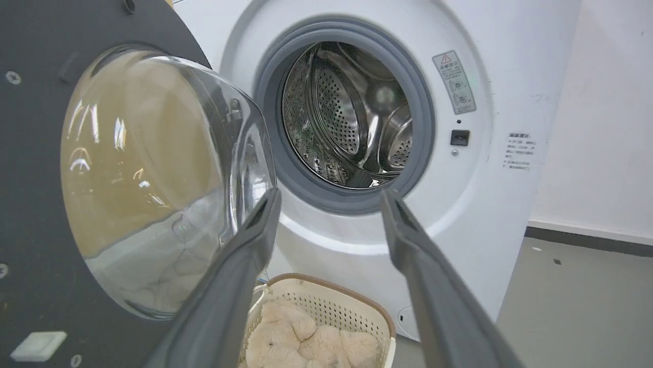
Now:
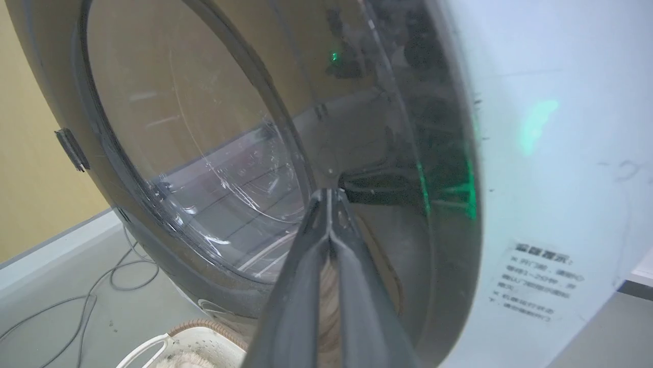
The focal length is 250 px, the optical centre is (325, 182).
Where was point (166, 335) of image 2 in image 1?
[265, 285]
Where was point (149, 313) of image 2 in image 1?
hidden
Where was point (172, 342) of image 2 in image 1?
[268, 292]
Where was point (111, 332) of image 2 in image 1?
hidden
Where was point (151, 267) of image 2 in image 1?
hidden
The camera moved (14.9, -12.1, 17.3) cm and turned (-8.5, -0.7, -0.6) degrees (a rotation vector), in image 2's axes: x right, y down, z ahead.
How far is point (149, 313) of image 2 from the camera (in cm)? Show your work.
Same point in image 1: hidden, so can't triangulate
Depth: about 63.3 cm
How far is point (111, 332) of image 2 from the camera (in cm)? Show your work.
Same point in image 1: hidden, so can't triangulate
Depth: about 59.7 cm
